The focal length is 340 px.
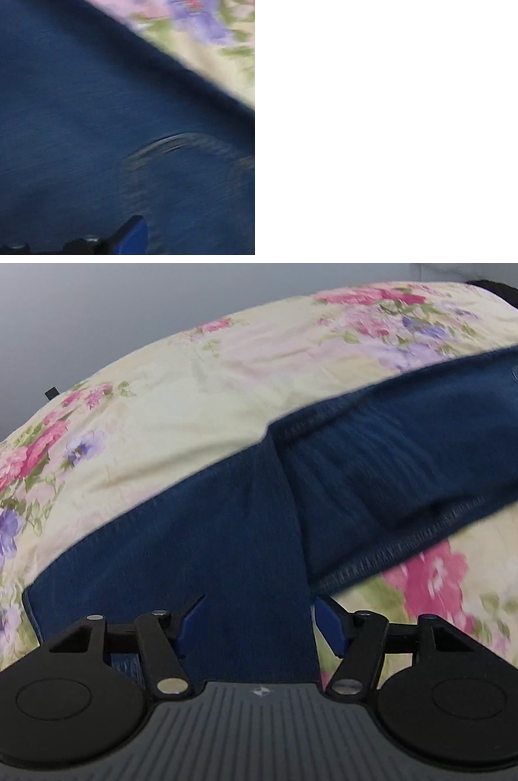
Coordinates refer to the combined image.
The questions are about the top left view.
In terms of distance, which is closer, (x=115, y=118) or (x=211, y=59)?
(x=115, y=118)

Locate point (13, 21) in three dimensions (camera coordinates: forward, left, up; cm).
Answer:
(25.3, 9.4, 8.2)

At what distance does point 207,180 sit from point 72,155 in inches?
4.00

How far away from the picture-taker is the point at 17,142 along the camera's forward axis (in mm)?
199

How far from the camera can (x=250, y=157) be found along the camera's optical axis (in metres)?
0.266

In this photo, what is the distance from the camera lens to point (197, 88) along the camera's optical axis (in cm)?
27.5

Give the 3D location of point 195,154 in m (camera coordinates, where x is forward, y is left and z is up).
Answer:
(0.256, -0.051, -0.020)

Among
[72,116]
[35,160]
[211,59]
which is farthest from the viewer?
[211,59]

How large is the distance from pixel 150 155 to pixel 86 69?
8.3 centimetres

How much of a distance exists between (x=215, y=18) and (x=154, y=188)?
0.242 m

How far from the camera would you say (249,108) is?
272 mm

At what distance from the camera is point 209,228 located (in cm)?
22.3

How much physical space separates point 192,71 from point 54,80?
11.3cm

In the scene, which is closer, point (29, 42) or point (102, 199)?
point (102, 199)

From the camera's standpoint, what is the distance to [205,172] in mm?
250

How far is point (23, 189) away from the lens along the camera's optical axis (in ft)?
0.593

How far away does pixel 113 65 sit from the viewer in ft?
0.908

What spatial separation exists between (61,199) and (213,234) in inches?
4.18

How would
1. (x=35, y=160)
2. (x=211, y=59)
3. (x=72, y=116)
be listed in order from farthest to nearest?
(x=211, y=59) > (x=72, y=116) > (x=35, y=160)

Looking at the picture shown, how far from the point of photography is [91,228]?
18.7 centimetres

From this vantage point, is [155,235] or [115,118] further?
[115,118]

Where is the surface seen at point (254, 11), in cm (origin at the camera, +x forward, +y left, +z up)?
(41.6, -16.2, 15.7)
